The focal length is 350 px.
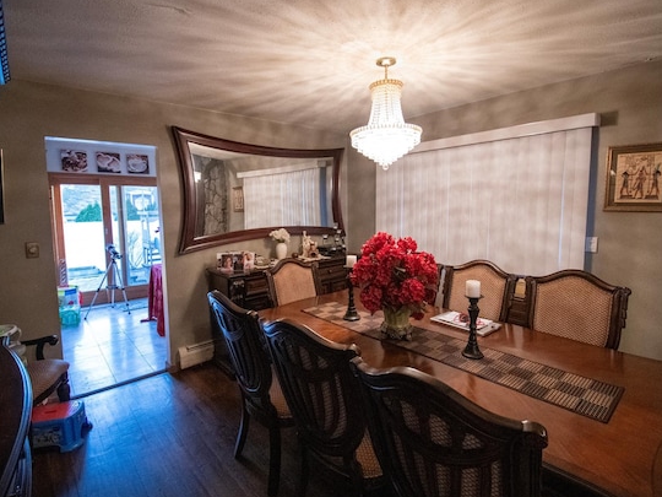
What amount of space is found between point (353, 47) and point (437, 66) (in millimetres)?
687

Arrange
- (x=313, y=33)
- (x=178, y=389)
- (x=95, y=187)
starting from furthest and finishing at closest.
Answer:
(x=95, y=187) → (x=178, y=389) → (x=313, y=33)

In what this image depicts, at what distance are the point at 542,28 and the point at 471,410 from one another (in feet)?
6.60

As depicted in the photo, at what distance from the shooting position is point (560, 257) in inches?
108

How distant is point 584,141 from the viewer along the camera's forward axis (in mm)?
2585

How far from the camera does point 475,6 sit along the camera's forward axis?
1.61 metres

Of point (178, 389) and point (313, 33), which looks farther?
point (178, 389)

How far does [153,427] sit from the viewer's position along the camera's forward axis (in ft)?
7.78

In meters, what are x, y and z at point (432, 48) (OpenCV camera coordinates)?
(0.59, -1.17, 2.03)

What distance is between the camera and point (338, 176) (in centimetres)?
433

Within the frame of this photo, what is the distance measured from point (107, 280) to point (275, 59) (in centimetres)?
504

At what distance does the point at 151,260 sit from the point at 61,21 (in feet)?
16.1

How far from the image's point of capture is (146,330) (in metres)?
4.33

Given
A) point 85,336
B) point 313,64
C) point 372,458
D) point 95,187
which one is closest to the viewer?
point 372,458

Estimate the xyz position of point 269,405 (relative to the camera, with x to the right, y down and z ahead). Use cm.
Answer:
(-31, 77, 173)

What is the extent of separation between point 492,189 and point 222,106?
2.54 metres

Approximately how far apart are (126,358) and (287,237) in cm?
198

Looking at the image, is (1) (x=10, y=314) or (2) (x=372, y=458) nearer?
(2) (x=372, y=458)

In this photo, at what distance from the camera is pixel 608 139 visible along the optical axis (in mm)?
2544

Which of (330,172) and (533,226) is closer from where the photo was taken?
(533,226)

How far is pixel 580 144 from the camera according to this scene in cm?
260

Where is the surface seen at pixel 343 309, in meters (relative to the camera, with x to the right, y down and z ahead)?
(0.09, 0.42, 2.41)

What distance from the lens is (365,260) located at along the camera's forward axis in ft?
6.03
